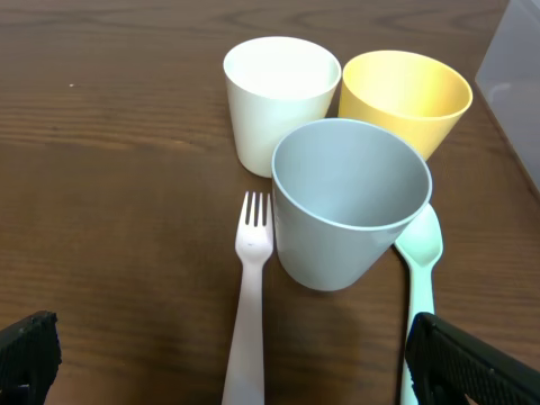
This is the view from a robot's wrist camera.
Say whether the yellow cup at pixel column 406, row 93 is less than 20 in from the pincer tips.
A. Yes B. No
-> A. Yes
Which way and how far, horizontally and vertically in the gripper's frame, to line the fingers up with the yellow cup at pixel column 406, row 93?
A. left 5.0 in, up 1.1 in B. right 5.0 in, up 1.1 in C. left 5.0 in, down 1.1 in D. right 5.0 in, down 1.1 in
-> B. right 5.0 in, up 1.1 in
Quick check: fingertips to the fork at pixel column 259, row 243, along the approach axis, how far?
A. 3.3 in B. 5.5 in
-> B. 5.5 in
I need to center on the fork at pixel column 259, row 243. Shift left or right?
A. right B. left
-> A. right
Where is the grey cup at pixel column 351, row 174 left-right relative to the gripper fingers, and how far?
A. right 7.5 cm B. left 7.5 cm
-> A. right 7.5 cm
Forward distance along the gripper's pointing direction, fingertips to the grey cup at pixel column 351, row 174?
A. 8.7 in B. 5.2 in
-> B. 5.2 in
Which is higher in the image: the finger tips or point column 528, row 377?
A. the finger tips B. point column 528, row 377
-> A. the finger tips
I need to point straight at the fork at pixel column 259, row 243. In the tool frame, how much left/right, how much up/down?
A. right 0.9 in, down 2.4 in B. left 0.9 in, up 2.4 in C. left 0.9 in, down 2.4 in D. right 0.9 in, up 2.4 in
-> A. right 0.9 in, down 2.4 in
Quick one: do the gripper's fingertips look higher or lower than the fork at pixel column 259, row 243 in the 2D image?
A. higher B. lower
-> B. lower
